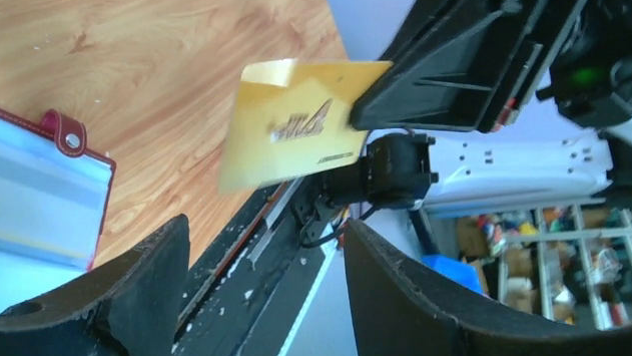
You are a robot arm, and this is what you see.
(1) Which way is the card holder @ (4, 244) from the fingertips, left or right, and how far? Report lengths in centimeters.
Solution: left: 15.5
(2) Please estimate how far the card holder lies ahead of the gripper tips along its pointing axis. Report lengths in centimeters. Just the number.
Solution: 4.6
